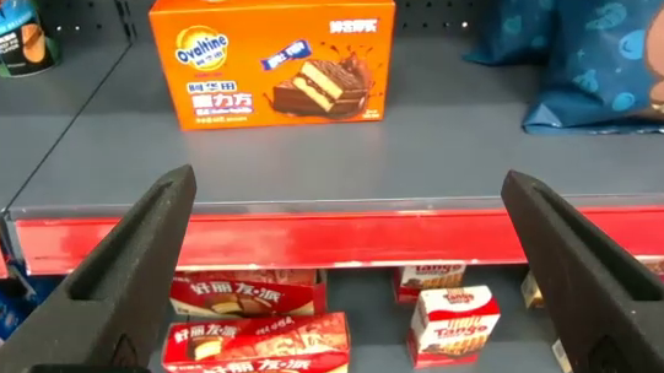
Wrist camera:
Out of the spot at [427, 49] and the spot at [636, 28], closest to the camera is the spot at [636, 28].
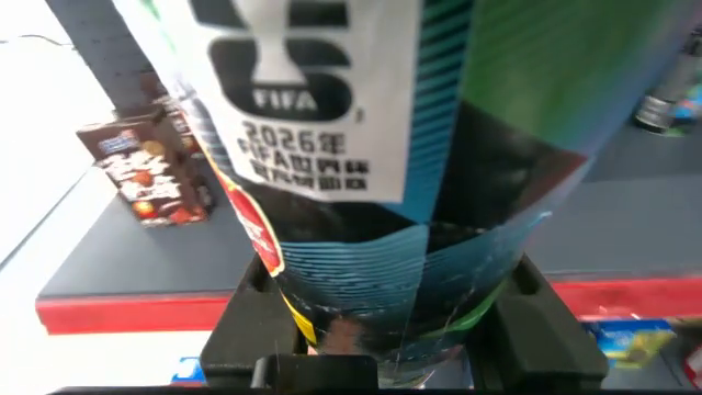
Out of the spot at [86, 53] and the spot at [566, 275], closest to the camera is the spot at [566, 275].
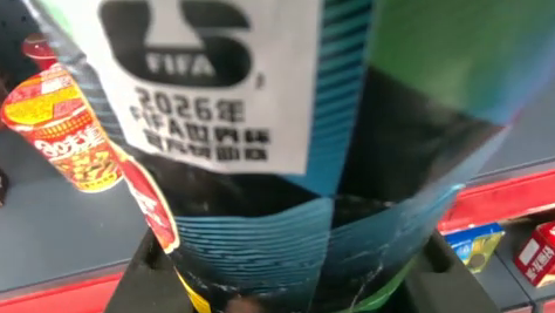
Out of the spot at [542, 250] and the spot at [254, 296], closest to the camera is the spot at [254, 296].
